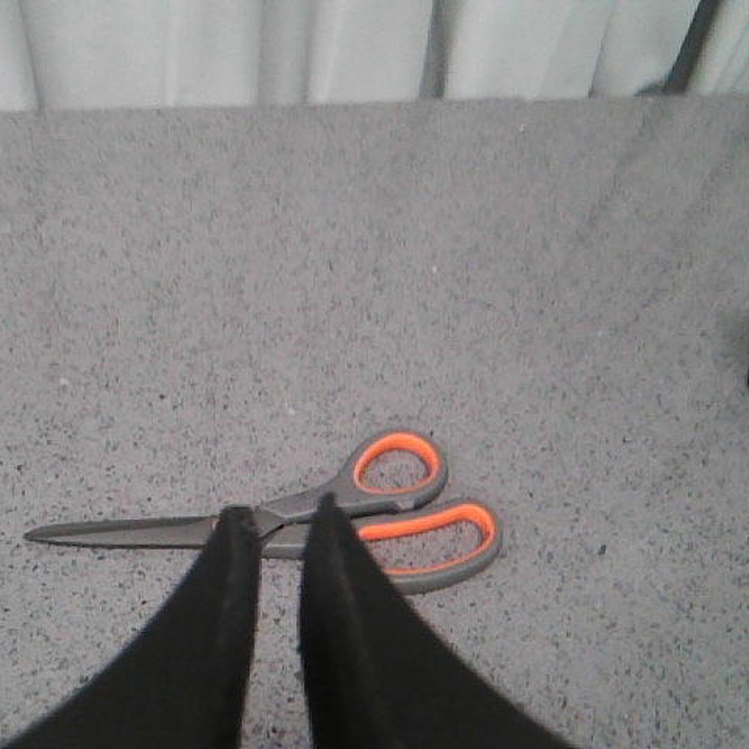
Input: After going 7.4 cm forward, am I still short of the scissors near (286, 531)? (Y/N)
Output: Y
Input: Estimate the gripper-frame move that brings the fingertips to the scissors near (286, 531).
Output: right by 0.3 cm, down by 11.6 cm, forward by 17.9 cm
